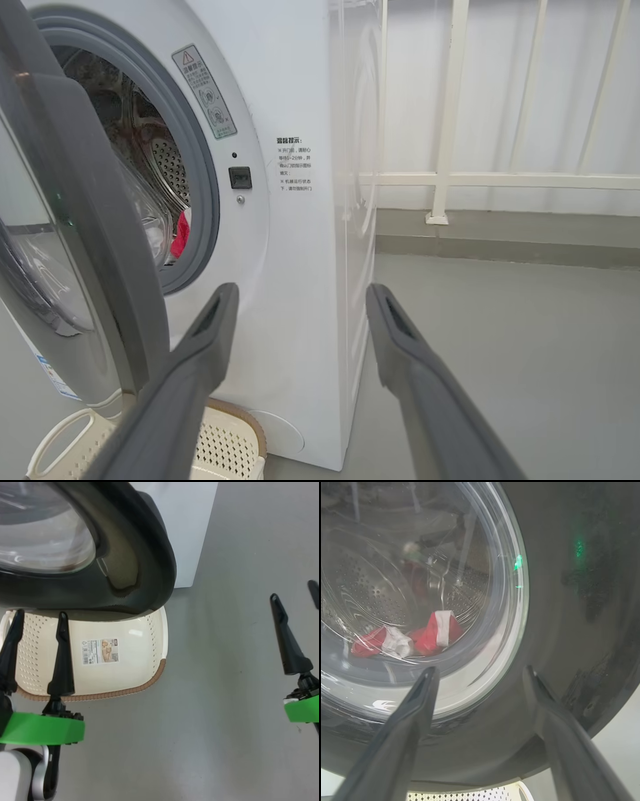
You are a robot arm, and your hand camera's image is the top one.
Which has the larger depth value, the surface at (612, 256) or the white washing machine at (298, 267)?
It's the surface at (612, 256).
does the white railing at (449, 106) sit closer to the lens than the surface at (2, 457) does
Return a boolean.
false
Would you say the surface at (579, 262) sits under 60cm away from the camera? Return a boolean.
false
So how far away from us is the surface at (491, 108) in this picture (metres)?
The depth is 1.198m.
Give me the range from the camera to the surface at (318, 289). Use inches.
Approximately 13.6in.
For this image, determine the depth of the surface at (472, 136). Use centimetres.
Roughly 124.5cm.
